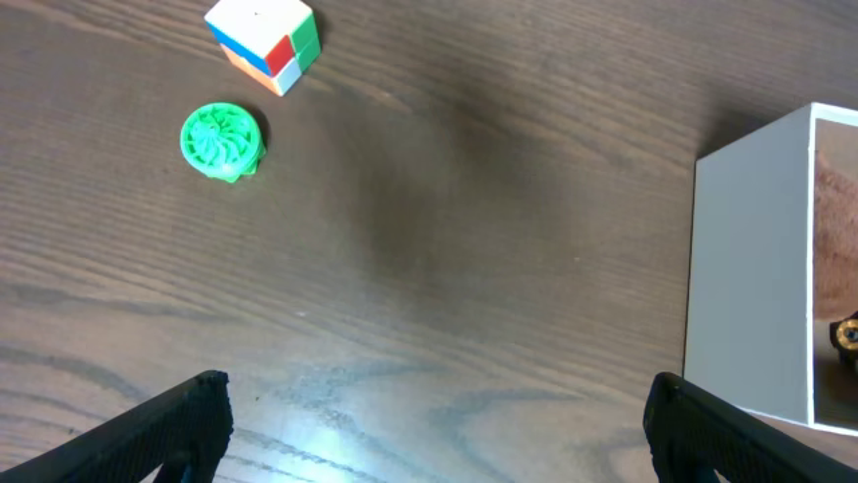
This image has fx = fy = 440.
**Question:** If a waterline drawn on the image rose steadily from its bottom edge, which of the green round toy at 221,134 or the cube at 263,28 would it reach last?
**Answer:** The cube

**Question:** If the goal is to get the cube at 263,28 farther from the photo's vertical midline, should I tap its left or right side?
**Answer:** Right

